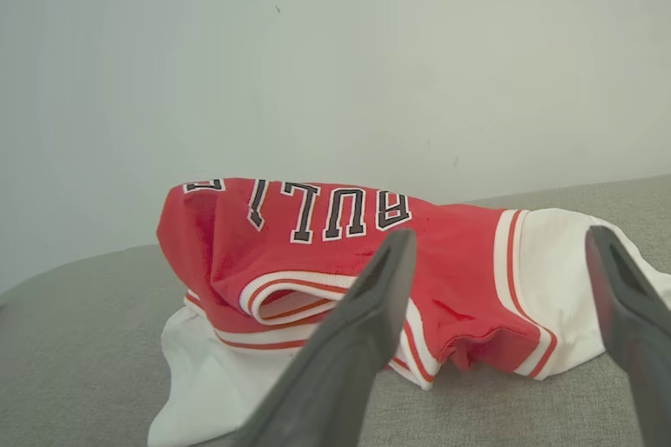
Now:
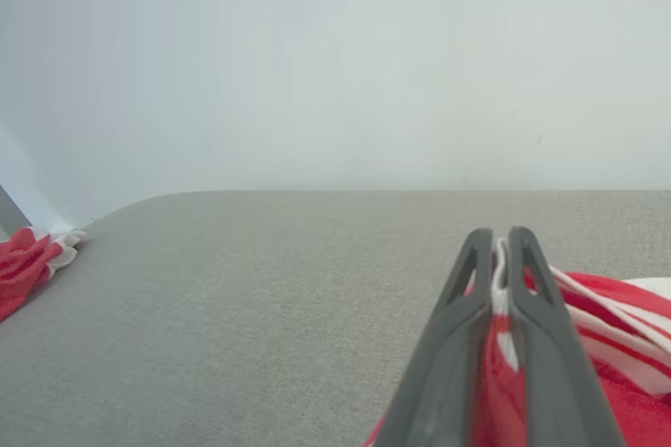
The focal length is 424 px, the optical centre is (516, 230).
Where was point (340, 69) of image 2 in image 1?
[257, 118]
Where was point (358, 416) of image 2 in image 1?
hidden
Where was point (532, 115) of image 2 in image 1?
[444, 142]
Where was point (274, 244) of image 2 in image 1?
hidden
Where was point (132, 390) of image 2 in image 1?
[70, 410]
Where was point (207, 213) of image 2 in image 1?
[129, 262]
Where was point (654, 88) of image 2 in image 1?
[545, 108]
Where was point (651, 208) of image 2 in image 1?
[549, 199]
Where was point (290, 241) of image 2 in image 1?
hidden
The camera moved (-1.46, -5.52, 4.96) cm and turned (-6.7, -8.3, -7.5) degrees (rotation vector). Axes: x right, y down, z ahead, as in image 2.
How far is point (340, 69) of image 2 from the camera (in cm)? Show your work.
Match in image 1: (257, 118)
Lens distortion: small
Without the rotation = (257, 118) rotated by (6.7, 8.3, 7.5) degrees = (345, 45)
Disparity in y = 45 − 69 = -24 px
Pixels from centre = 45 − 230 = -185 px
Depth = (focal length × move down − pixels from centre × move ahead) ÷ disparity = (424 × (-5.52) − (-185) × 4.96) ÷ (-24) = (-2340.48 − (-917.6)) ÷ (-24) = -1422.88 ÷ (-24) = 59.3 cm
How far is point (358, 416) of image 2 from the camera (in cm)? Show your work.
Match in image 1: hidden, so can't triangulate
Depth by eye ≈ 23.0 cm
